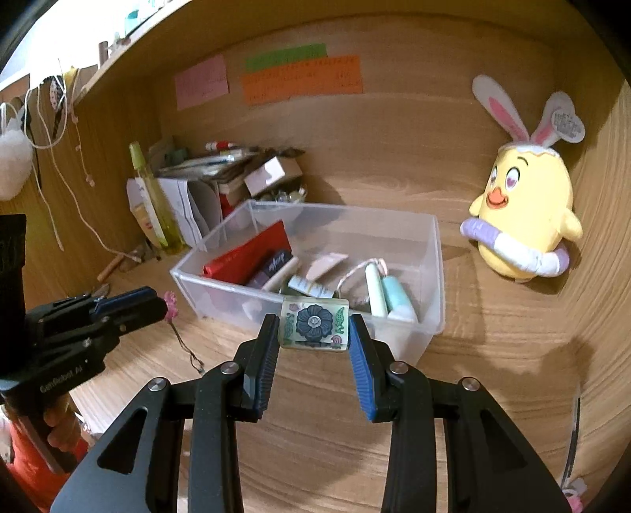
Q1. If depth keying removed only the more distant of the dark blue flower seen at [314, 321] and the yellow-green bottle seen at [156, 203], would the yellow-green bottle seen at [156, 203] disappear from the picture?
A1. yes

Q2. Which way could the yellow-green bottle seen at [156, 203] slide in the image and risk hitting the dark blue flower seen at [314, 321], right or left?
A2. right

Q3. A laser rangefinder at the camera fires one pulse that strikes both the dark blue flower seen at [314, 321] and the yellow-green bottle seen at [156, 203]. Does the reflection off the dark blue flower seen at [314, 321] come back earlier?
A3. yes

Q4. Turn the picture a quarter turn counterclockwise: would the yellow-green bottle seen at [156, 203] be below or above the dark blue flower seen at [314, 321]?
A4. below

